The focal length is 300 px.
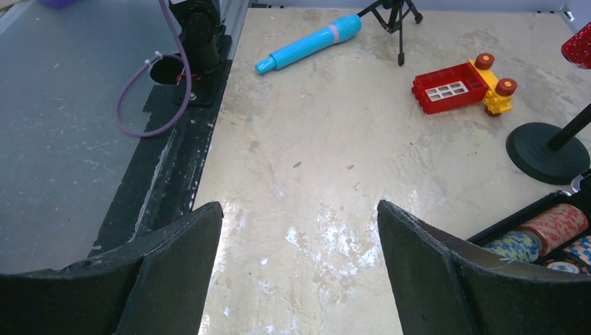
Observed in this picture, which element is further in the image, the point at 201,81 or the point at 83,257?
the point at 201,81

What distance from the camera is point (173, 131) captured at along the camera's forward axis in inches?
19.18

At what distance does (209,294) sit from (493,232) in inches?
13.78

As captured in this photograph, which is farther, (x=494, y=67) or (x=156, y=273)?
(x=494, y=67)

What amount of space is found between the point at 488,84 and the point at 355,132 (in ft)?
0.74

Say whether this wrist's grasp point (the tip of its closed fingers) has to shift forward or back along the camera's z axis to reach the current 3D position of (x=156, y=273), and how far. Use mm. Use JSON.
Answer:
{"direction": "back", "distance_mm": 69}

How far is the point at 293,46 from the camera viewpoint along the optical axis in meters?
0.56

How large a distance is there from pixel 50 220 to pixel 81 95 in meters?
0.24

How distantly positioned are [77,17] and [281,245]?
2.313 feet

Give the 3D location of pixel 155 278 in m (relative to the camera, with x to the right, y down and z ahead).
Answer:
(-0.038, 0.028, 0.079)

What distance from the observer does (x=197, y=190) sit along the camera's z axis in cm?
43.3

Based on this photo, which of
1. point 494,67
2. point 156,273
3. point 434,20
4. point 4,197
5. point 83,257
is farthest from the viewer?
point 434,20

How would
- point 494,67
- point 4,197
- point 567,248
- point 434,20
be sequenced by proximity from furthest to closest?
point 434,20 → point 494,67 → point 4,197 → point 567,248

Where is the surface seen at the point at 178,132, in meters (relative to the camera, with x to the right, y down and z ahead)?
(-0.197, -0.062, 0.486)

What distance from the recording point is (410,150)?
1.532 ft

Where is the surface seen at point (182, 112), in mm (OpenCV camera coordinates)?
(-195, -97, 497)

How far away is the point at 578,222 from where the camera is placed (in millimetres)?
351

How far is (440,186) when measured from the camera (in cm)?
43.2

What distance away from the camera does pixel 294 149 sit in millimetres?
471

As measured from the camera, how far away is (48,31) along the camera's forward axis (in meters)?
0.64

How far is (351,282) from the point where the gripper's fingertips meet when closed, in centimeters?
24.7

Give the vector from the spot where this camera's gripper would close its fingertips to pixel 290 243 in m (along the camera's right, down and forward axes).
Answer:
(-0.012, 0.066, 0.241)

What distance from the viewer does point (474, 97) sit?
498mm

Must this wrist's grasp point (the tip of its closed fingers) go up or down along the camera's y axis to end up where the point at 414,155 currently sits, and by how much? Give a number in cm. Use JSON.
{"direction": "up", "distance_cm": 5.1}

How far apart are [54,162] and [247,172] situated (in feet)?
0.96

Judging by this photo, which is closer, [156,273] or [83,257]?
[156,273]

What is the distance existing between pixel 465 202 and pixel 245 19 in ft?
1.89
